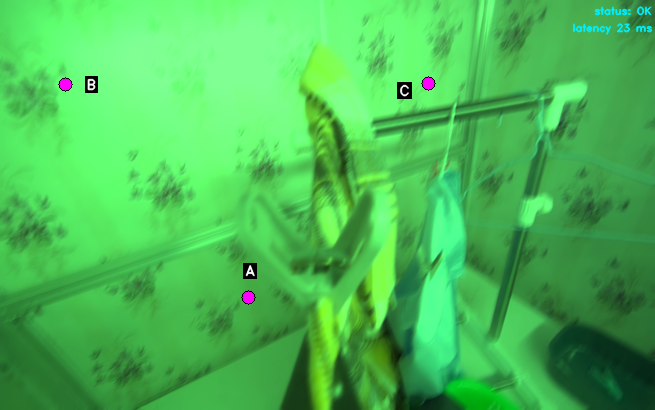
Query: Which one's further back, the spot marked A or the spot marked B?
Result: spot marked A
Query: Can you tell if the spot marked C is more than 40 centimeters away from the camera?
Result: yes
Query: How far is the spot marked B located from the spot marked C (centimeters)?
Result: 79.3
